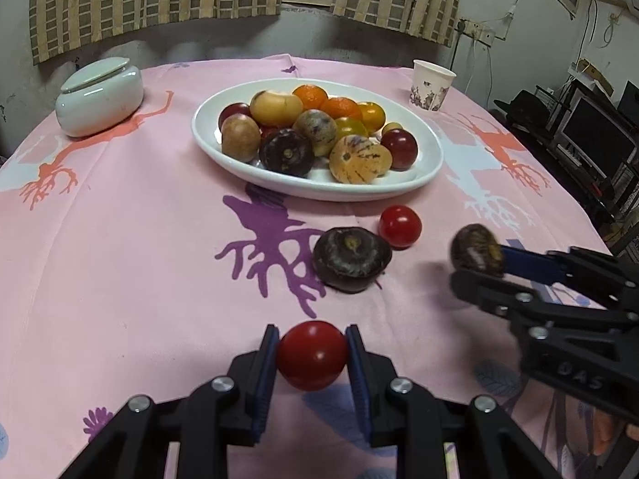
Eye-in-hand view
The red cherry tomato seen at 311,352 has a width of 1.1 inches.
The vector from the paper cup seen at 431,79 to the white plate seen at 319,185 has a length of 13.0 inches.
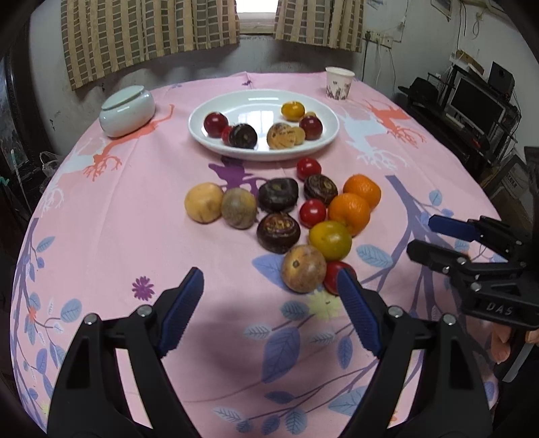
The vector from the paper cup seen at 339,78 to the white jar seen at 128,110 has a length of 18.5 inches.
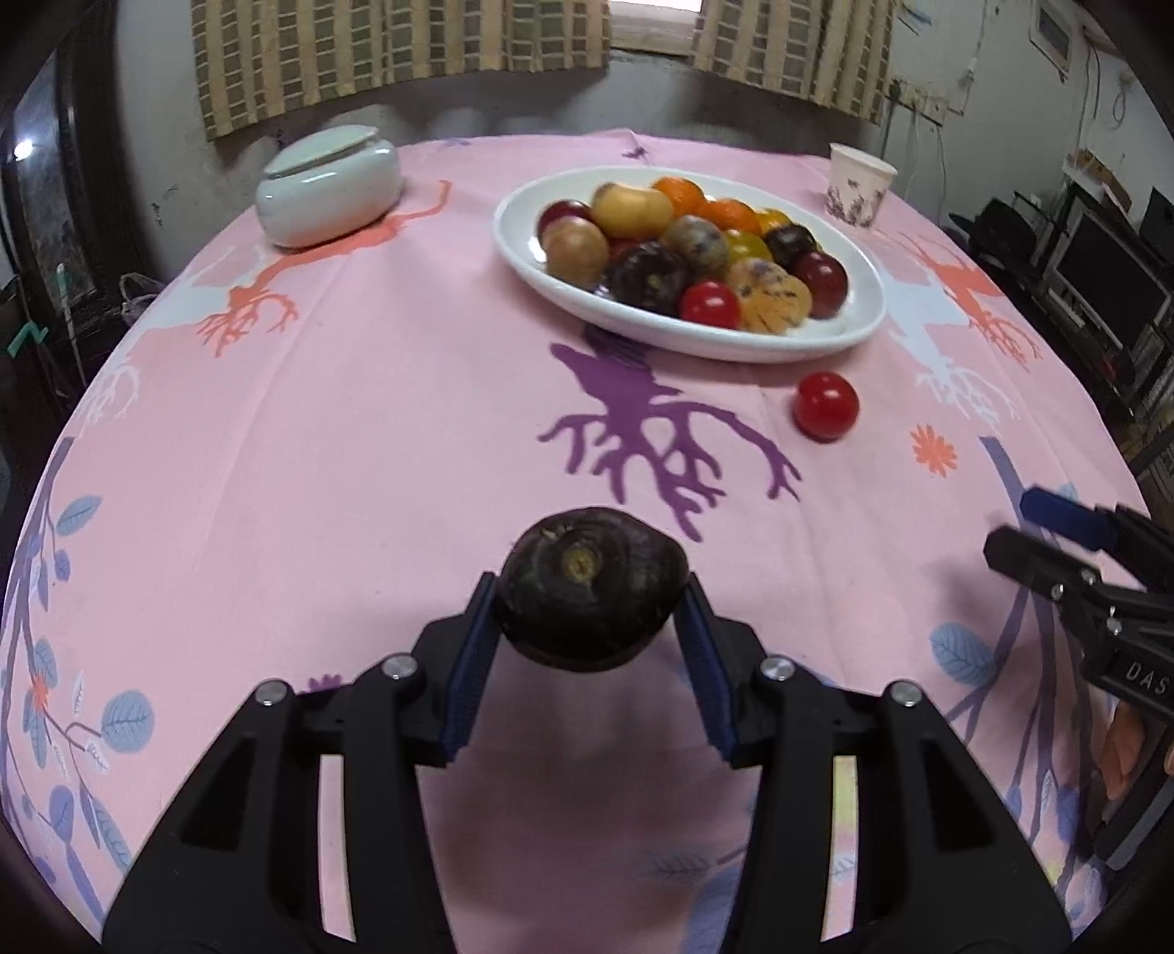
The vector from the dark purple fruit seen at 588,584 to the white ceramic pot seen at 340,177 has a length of 14.2 inches.
